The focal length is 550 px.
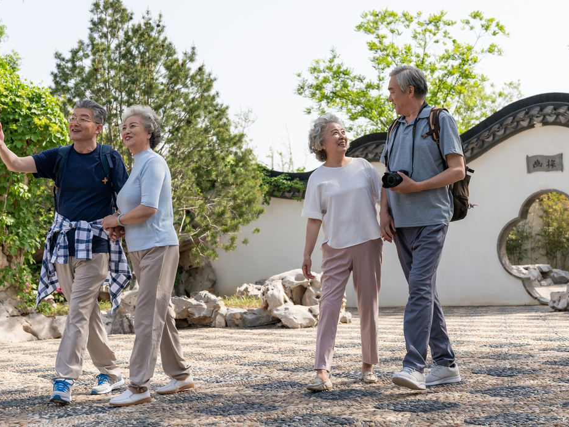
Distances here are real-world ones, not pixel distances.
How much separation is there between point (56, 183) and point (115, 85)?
548 centimetres

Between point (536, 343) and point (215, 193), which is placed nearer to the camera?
point (536, 343)

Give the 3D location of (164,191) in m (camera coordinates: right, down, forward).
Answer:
(-0.60, -0.11, 2.72)

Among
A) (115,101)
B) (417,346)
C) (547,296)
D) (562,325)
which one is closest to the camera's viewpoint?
(417,346)

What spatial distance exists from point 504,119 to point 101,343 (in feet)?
25.7

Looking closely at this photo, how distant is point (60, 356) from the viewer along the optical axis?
8.50 feet

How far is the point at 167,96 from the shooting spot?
8277 mm

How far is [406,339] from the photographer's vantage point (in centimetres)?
249

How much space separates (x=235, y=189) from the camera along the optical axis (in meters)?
9.07

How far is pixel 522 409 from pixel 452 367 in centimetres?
58

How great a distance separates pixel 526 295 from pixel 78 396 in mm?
7797

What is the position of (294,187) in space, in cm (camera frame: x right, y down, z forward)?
(20, -49, 1058)

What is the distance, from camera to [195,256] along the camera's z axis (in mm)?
9438

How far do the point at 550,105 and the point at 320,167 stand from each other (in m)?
6.97

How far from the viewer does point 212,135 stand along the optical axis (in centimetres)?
894

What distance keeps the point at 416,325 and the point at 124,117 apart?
1769mm

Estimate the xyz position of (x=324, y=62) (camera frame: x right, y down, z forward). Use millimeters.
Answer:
(1209, -4574, 16545)

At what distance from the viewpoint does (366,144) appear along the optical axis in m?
10.0

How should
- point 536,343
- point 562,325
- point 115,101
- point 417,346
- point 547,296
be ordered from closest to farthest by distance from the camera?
point 417,346
point 536,343
point 562,325
point 115,101
point 547,296

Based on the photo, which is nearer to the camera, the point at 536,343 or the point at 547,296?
the point at 536,343

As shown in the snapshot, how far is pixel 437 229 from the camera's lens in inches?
101

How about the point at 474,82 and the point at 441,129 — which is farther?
the point at 474,82

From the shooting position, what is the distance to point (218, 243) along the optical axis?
9.06 m
